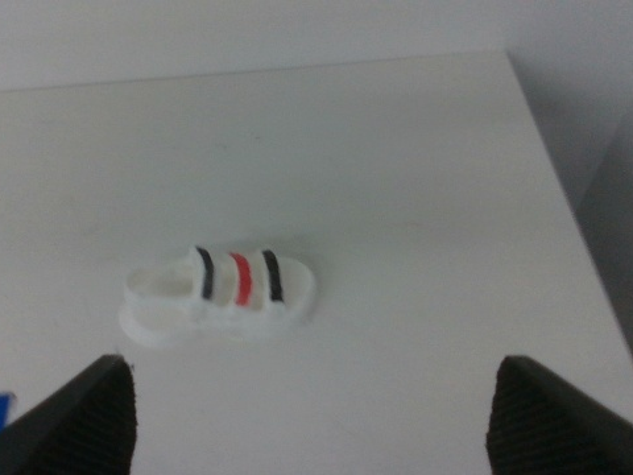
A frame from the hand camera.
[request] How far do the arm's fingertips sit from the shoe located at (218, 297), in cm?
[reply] From the fingertips, the distance to the shoe located at (218, 297) comes to 28.6 centimetres.
